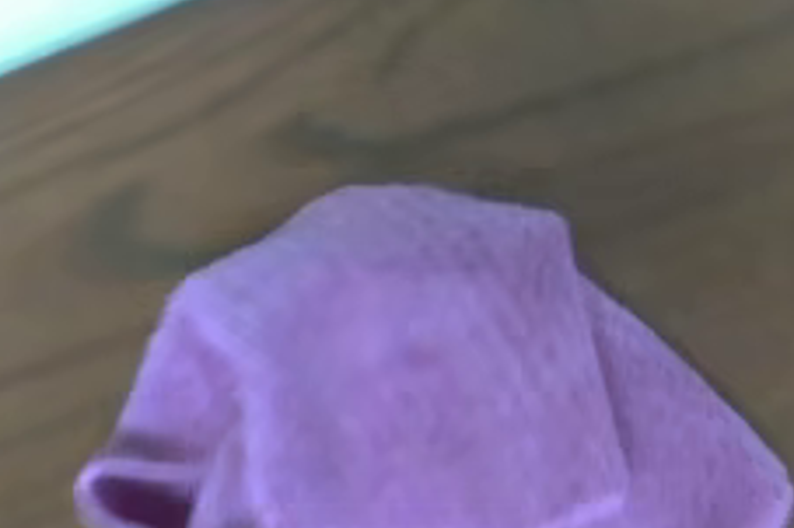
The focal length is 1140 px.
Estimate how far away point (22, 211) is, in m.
0.386
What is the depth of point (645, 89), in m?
0.397
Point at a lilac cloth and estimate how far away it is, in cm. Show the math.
Pixel: (424, 459)
Endpoints: (104, 452), (785, 479)
Size in pixels = √((785 − 104)² + (479 − 452)²) = 682 px
Physical size ≈ 20.5 cm
Depth = focal length × physical size / size in pixels = 1140 × 20.5 / 682 = 34.3 cm
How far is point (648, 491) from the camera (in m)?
0.336
